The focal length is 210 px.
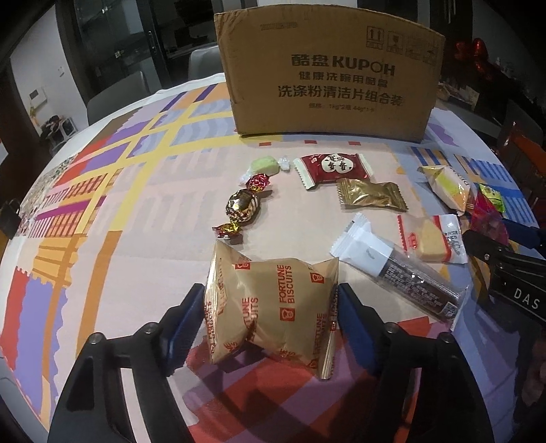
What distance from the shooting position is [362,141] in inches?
8.10

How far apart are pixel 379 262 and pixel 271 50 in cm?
19.5

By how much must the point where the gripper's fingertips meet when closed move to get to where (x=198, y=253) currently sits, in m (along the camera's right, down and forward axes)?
(-0.053, -0.019, 0.017)

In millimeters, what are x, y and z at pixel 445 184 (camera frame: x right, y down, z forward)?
(154, -42, 134)

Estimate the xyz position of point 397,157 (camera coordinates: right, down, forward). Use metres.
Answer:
(0.137, -0.080, 0.187)

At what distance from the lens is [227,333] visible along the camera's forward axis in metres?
0.08

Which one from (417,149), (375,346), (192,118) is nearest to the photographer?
(375,346)

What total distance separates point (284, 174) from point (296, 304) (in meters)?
0.13

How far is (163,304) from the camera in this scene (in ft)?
0.41

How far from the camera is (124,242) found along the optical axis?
0.530 feet

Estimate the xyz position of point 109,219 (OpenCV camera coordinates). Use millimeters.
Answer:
(-178, -13, 182)

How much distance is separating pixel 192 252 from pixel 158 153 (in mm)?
182

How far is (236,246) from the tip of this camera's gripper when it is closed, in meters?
0.04

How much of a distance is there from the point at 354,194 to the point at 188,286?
138 mm

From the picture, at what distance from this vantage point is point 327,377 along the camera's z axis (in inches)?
3.53

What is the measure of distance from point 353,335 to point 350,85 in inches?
8.28

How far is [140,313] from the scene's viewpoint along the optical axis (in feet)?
0.40

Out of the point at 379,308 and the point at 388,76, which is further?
the point at 388,76

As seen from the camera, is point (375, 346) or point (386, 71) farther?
point (386, 71)

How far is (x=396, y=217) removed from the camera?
0.477 ft

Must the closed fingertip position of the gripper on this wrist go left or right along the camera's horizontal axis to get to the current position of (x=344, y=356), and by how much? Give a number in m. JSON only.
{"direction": "right", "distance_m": 0.042}

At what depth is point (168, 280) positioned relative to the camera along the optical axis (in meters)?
0.14

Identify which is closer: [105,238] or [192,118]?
[105,238]

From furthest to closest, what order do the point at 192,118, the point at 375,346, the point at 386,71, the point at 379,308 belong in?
the point at 192,118
the point at 386,71
the point at 379,308
the point at 375,346

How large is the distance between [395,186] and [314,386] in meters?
0.16

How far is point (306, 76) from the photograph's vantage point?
0.16 metres

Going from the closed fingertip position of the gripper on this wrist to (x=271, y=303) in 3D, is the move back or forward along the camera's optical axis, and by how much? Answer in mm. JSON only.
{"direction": "back", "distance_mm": 44}
